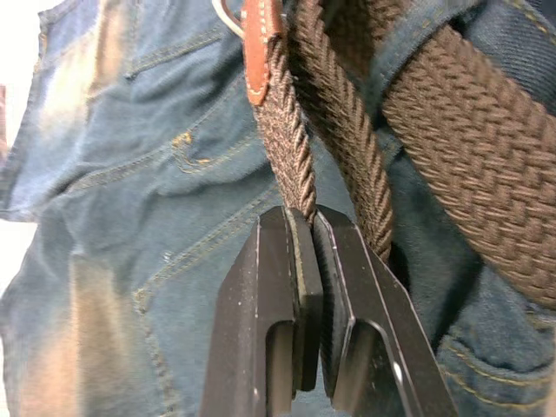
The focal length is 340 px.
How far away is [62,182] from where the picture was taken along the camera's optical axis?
11.73 inches

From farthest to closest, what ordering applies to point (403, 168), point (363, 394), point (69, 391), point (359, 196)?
point (69, 391)
point (403, 168)
point (359, 196)
point (363, 394)

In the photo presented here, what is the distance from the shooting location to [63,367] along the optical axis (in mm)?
270

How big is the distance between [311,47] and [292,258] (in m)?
0.067

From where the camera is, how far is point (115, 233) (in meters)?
0.257

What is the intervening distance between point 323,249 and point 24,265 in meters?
0.357

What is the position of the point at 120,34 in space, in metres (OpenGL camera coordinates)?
(-0.152, 0.167, -0.327)

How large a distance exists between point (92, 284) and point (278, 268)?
0.246 m

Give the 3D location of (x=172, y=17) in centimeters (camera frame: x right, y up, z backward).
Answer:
(-9.0, 16.2, -28.9)

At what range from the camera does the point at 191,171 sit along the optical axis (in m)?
0.230

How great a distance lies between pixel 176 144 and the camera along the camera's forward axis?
24.4 cm

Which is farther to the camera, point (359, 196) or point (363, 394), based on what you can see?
point (359, 196)

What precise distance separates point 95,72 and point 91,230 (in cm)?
16.7

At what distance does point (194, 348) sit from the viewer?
0.680 ft

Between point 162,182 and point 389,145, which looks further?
point 162,182

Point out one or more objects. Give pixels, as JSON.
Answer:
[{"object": "braided belt", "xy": [287, 147]}]

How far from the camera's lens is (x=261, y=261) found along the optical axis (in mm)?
67

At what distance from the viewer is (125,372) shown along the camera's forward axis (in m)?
0.234
